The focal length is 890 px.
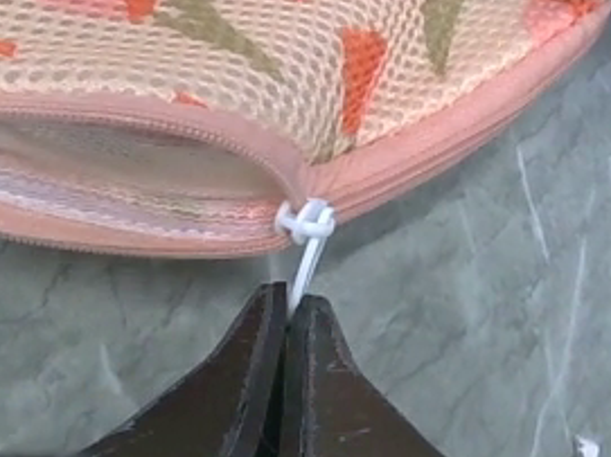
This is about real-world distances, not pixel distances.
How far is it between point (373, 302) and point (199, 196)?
0.062m

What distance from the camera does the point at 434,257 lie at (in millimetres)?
211

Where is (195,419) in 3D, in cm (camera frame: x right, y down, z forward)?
(-1.1, 1.9, 9.1)

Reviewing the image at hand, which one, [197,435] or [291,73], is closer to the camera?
[197,435]

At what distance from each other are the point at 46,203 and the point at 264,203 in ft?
0.121

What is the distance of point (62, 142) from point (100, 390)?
0.168 feet

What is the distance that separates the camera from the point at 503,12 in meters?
0.181

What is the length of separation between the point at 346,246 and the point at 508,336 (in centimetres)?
4.8

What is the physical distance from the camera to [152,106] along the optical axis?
13.5 centimetres

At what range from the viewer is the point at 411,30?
0.175m

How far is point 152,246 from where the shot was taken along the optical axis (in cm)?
15.3

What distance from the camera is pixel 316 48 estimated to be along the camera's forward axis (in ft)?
0.531

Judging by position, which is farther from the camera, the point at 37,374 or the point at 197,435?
the point at 37,374

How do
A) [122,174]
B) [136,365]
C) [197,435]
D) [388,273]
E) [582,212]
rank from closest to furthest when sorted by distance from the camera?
[197,435] < [122,174] < [136,365] < [388,273] < [582,212]

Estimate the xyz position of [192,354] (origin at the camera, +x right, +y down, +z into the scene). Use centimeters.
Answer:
(-2.3, 2.5, 17.9)

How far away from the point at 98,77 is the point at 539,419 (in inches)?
5.36

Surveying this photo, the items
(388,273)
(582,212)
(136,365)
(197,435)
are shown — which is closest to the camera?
(197,435)

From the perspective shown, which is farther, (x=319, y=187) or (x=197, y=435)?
(x=319, y=187)

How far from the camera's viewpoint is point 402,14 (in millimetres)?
175

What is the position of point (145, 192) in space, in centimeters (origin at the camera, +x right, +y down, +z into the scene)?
(-2.7, -0.6, 15.1)

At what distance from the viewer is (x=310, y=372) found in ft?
0.341

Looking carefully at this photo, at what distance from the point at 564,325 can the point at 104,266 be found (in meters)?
0.117

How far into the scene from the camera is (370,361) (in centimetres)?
19.6
